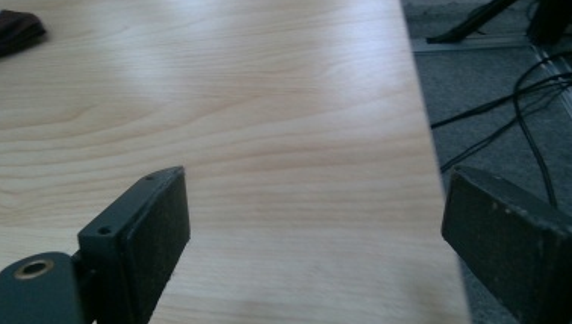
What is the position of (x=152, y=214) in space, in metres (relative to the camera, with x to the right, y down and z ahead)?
(-0.032, 0.012, 0.077)

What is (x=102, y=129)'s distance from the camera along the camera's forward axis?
0.639 feet

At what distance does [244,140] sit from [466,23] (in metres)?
1.323

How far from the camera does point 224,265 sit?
0.428ft

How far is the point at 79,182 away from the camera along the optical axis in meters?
0.171

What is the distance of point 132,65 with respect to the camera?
23.3 centimetres

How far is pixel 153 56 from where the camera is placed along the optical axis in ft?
0.774

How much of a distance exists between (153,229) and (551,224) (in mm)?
85

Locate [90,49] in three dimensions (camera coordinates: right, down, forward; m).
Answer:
(-0.153, -0.088, 0.258)

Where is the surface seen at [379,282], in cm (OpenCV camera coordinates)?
(3.4, 4.4, 11.8)

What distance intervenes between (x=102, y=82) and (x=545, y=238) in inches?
9.87

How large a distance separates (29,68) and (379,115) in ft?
0.868

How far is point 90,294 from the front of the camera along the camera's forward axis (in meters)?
0.064

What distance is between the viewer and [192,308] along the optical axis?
0.400ft

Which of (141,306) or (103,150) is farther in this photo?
(103,150)

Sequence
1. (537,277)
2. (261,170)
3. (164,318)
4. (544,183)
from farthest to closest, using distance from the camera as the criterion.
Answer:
(544,183)
(261,170)
(164,318)
(537,277)

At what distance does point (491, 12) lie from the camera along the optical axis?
3.712 ft

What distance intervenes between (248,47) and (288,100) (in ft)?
0.211

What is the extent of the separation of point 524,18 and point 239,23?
1430 mm

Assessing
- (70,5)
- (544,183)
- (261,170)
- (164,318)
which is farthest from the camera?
(544,183)

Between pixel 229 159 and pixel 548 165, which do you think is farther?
pixel 548 165

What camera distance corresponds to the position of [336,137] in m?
0.163

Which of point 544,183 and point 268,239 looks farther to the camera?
point 544,183
